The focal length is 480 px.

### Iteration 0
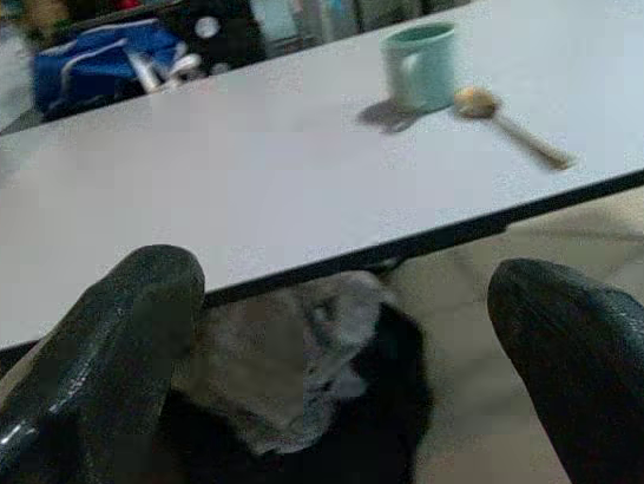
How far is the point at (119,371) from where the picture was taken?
6.6 cm

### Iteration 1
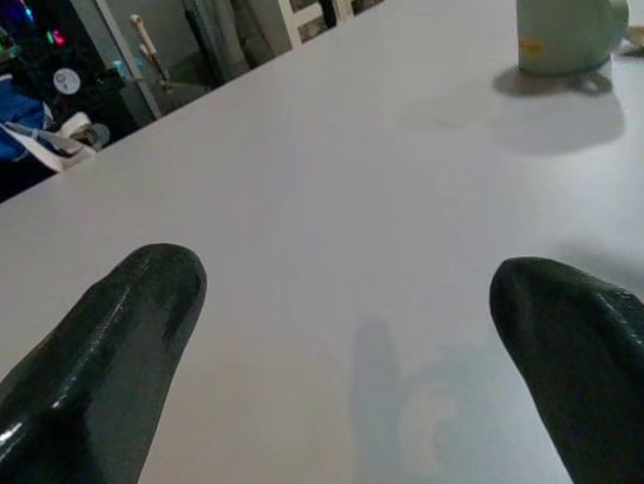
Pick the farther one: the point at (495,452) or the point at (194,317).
The point at (495,452)
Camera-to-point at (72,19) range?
101.8 cm
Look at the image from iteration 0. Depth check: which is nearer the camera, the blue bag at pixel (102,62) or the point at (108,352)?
The point at (108,352)
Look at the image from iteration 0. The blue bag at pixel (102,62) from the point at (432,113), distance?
75.2 cm
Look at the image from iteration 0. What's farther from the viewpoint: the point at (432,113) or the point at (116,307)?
The point at (432,113)
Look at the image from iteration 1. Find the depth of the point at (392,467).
19.0 cm
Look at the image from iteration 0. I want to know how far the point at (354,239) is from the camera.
34.9 cm
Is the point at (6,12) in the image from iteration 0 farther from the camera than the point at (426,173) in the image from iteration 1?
Yep
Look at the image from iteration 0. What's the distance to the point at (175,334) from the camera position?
8.9 cm
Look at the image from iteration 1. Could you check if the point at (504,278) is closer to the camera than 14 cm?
Yep
